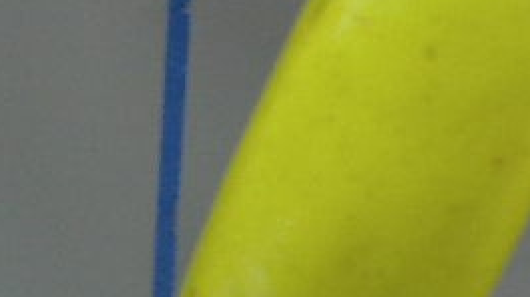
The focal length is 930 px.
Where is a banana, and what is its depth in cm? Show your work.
Pixel: (396, 155)
Endpoints: (246, 136), (513, 245)
Size in pixels = sqrt((513 - 246)**2 + (245 - 136)**2) = 288 px
Actual size ~ 3.4 cm
Depth = focal length * actual size / size in pixels = 930 * 3.4 / 288 = 11.0 cm
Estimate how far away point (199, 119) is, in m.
0.391
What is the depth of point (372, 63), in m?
0.105
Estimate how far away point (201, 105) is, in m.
0.390
